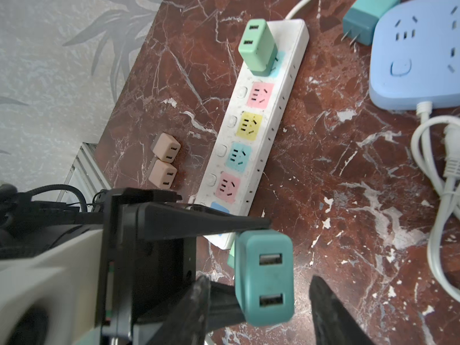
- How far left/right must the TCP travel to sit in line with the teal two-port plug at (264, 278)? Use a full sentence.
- Laterally, the teal two-port plug at (264, 278) lies away from the gripper tips by 0.5 cm right.
